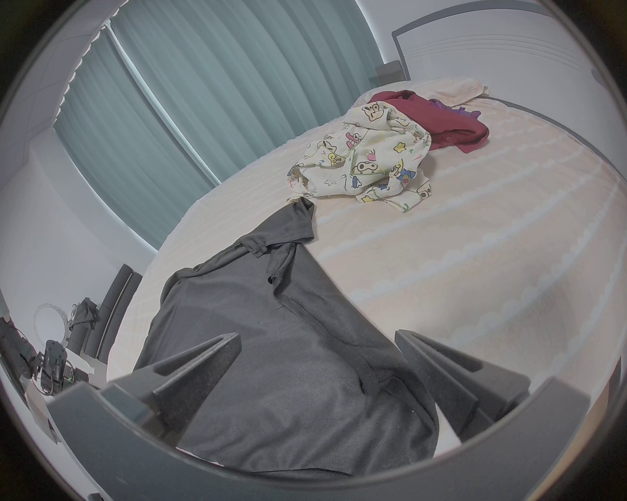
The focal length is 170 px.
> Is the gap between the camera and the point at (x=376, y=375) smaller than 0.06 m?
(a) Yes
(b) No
b
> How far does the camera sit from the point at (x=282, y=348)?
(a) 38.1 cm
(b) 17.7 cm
b
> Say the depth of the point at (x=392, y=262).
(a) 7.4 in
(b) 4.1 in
a
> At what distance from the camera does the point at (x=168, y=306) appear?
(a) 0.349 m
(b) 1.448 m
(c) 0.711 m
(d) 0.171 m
a
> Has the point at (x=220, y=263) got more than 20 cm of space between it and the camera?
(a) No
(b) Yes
b
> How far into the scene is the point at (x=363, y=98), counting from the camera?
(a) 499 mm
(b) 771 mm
b
